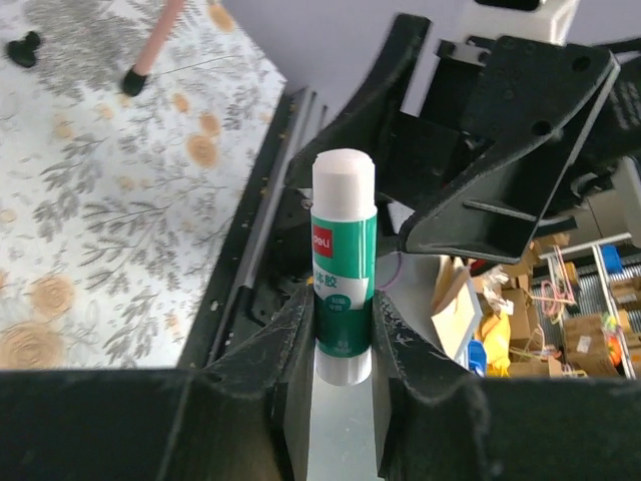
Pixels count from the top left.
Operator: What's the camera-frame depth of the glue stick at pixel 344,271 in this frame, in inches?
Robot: 4.9 in
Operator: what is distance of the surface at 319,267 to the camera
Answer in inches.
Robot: 5.0 in
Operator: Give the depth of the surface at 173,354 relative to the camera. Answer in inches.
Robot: 15.2 in
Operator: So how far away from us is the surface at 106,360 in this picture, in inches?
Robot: 13.5 in
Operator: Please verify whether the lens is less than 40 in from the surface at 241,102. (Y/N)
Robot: Y
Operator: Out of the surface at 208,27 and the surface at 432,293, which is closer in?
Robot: the surface at 208,27
